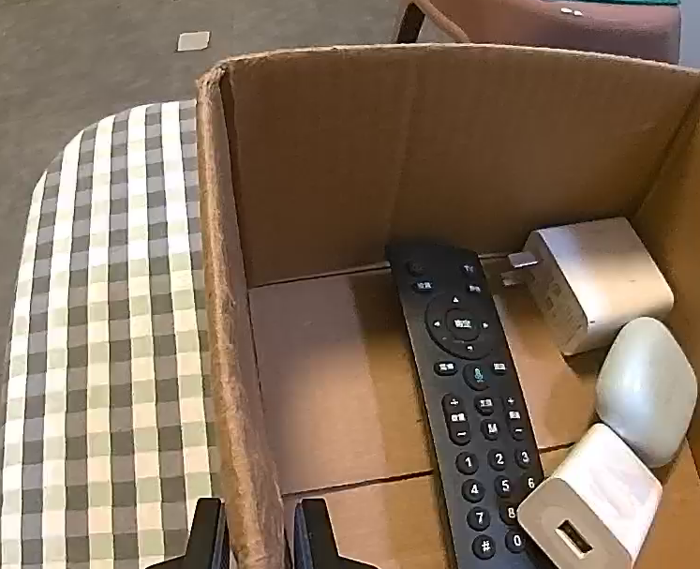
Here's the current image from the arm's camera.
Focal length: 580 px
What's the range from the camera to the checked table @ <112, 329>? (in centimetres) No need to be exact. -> 23 centimetres
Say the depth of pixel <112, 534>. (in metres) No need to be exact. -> 0.18 metres
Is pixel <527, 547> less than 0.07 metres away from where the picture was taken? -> no
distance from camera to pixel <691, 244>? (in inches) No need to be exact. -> 8 inches
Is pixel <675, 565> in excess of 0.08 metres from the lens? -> yes
